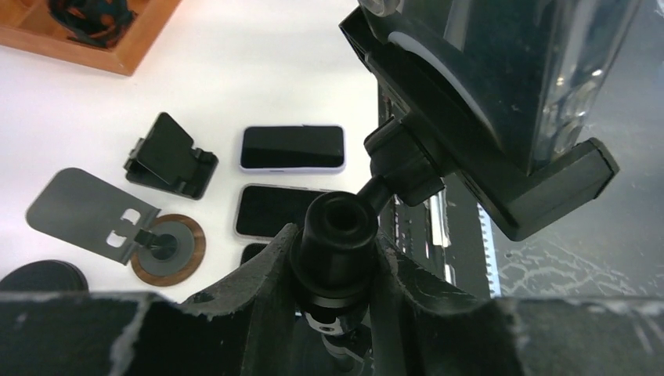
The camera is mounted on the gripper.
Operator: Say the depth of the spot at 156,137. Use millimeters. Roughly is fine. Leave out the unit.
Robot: 392
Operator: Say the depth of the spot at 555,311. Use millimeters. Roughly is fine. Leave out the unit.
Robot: 33
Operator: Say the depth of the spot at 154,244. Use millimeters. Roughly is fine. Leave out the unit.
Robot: 420
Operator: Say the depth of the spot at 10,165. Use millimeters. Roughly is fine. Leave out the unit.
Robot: 478
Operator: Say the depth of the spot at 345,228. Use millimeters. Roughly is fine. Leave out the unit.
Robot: 115
